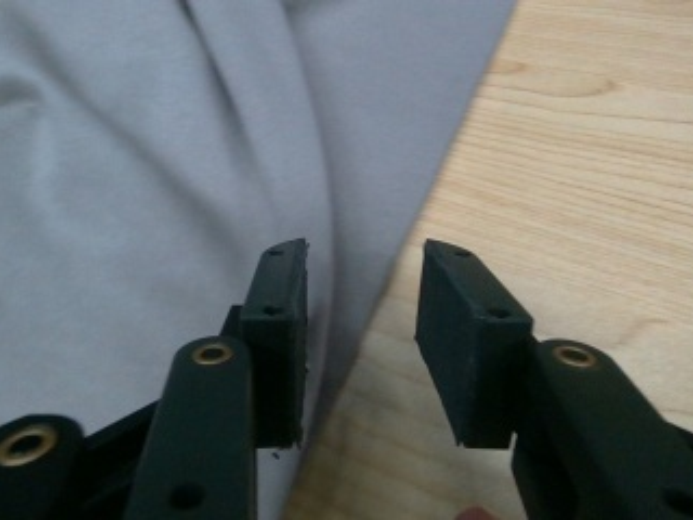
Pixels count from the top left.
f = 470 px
Prompt: From this vantage point, how far off is the point at 512,154? In mm, please. Tell me briefly.
Response: About 168 mm.

Prompt: What is the distance between the point at 505,83 and the point at 678,479, measured point to point? In mm, please. Tell me briefly.
Response: roughly 166 mm

Prompt: Which is closer to the camera if you compare the point at 516,399 and the point at 505,83? Answer in a sentence.
Response: It's the point at 516,399.

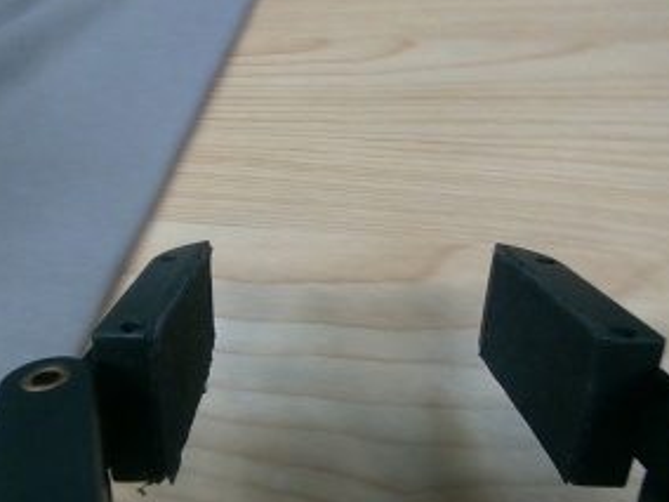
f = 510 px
Prompt: From this vantage point, how far off is the point at 342,493? In mm, please. Tell me briefly.
Response: About 111 mm.

Prompt: What is the distance between the point at 48,12 and the point at 321,371, measured point to point? In mm, please. Tell me briefly.
Response: roughly 219 mm

Prompt: Which is closer to the camera if you compare the point at 623,427 and the point at 48,12? Answer in a sentence.
Response: It's the point at 623,427.

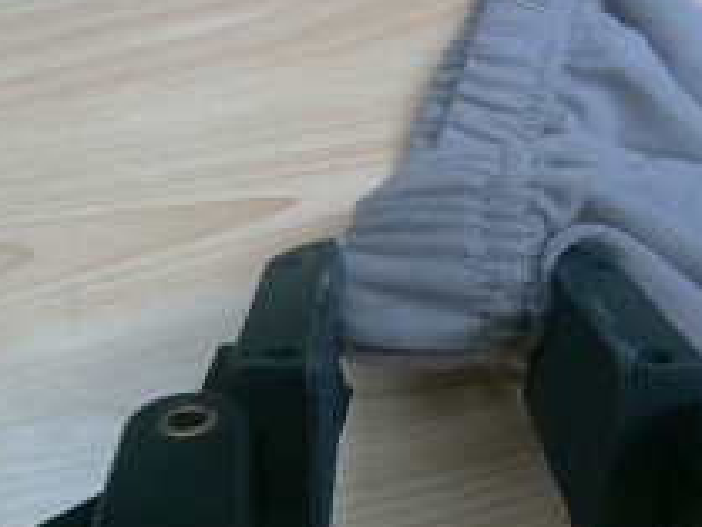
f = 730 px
Prompt: From this vantage point, how far off is the point at 428,8? In mm, please. Tell me briefly.
Response: About 260 mm.

Prompt: What is the distance between the point at 391,293 and the point at 428,8, measured point to point? In mm, please. Tell me briefly.
Response: roughly 171 mm

Prompt: Which is closer to the camera if you compare the point at 41,427 and the point at 89,518? Answer in a sentence.
Response: It's the point at 89,518.

